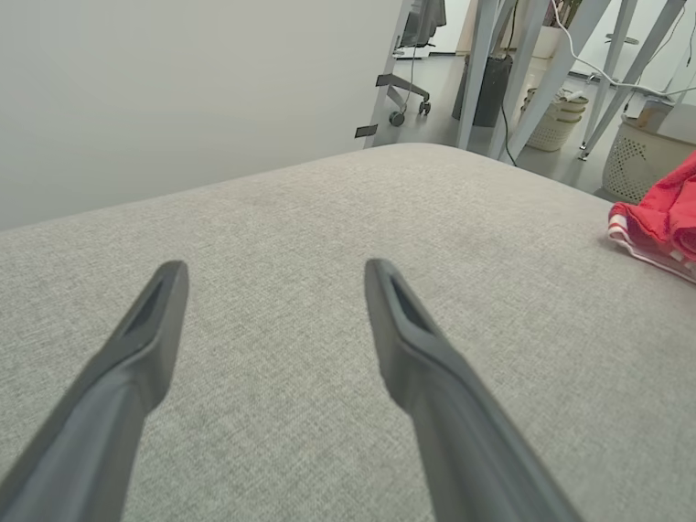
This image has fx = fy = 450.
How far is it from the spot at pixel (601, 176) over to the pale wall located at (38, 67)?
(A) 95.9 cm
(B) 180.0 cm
B

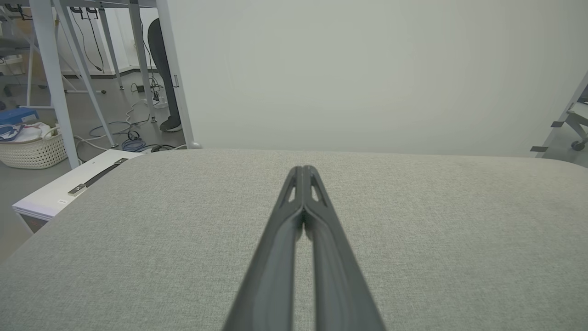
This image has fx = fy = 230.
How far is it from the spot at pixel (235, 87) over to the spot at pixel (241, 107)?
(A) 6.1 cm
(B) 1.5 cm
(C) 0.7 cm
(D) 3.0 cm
A

